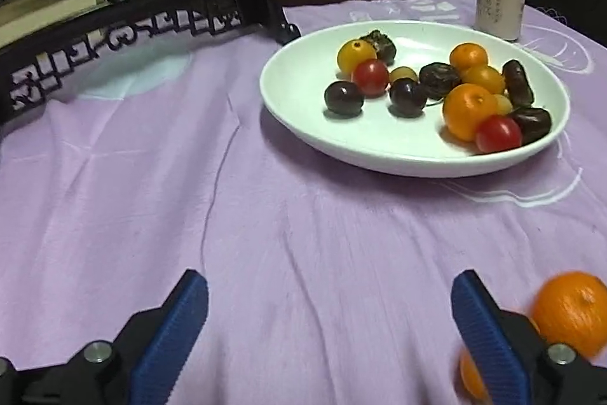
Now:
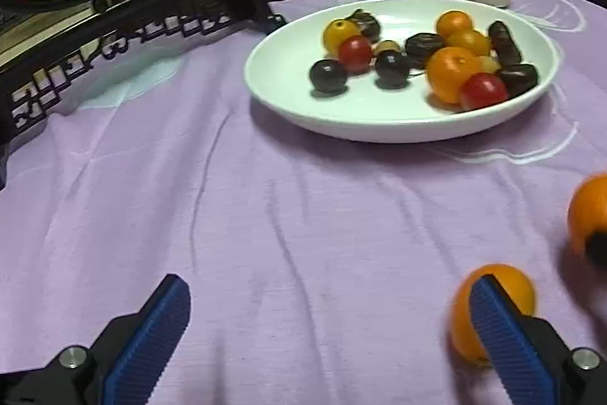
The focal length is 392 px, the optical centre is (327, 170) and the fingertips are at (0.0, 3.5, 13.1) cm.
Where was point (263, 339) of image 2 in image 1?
[275, 365]
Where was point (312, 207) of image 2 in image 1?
[324, 234]
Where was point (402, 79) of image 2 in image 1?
[417, 110]
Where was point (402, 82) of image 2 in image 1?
[416, 112]
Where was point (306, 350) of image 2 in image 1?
[319, 379]
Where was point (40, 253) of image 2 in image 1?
[37, 252]
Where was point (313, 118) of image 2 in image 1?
[328, 142]
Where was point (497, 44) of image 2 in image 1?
[511, 83]
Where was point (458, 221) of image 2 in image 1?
[467, 260]
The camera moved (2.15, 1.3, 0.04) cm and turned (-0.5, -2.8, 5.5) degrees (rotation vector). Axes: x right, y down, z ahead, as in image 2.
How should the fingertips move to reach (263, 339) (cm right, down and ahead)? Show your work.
Match in image 1: (275, 365)
Lens distortion: significant, but it mostly cancels in the depth
With the camera's turn undone = (275, 365) rotated by (0.5, 2.8, -5.5) degrees = (313, 363)
Shift in x = 313 − 263 = 50 px
Pixels from centre = 313 − 327 = -14 px
Depth = (focal length × move right − pixels from centre × move ahead) / shift = (392 × 2.15 − (-14) × 0.04) / 50 = (842.8 − (-0.56)) / 50 = 843.36 / 50 = 16.9 cm
Right of the camera ≈ -3.0 cm
Down from the camera ≈ 7.9 cm
Offset = (right, down, depth) − fingertips = (-3.0, 7.9, 16.9) − (0.0, 3.5, 13.1) = (-3.0, 4.4, 3.8) cm
Between the fingers? no
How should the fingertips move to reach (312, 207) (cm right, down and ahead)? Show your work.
Match in image 1: (324, 234)
Lens distortion: small
With the camera's turn undone = (324, 234) rotated by (0.5, 2.8, -5.5) degrees = (349, 230)
Shift in x = 349 − 312 = 37 px
Pixels from centre = 349 − 327 = 22 px
Depth = (focal length × move right − pixels from centre × move ahead) / shift = (392 × 2.15 − 22 × 0.04) / 37 = (842.8 − 0.88) / 37 = 841.92 / 37 = 22.8 cm
Right of the camera = (x − centre x) × depth / focal length = (312 − 327) × 22.8 / 392 = -0.9 cm
Down from the camera = (y − centre y) × depth / focal length = (207 − 170) × 22.8 / 392 = 2.2 cm
Offset = (right, down, depth) − fingertips = (-0.9, 2.2, 22.8) − (0.0, 3.5, 13.1) = (-0.9, -1.3, 9.7) cm
Between the fingers? no
